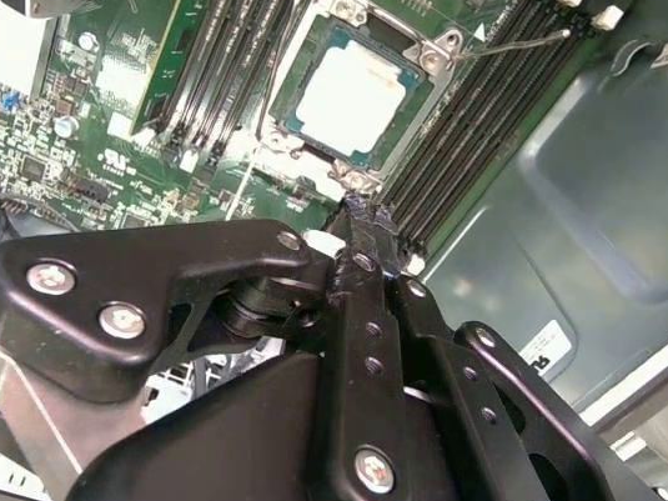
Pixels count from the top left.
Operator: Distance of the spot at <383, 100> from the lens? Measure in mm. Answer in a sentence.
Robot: The camera sees the spot at <383, 100> at a depth of 239 mm.
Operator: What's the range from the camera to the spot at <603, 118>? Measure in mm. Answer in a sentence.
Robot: From the viewpoint of this photo, the spot at <603, 118> is 222 mm away.
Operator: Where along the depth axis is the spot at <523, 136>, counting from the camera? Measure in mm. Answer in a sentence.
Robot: The camera sees the spot at <523, 136> at a depth of 258 mm.
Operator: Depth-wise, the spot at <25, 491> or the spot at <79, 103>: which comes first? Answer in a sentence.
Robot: Between the spot at <25, 491> and the spot at <79, 103>, the one more in the foreground is the spot at <79, 103>.
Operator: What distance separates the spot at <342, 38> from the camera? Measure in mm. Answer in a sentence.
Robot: In this image, the depth of the spot at <342, 38> is roughly 226 mm.
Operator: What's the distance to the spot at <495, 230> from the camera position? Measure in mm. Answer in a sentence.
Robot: The z-distance from the camera to the spot at <495, 230> is 255 mm.
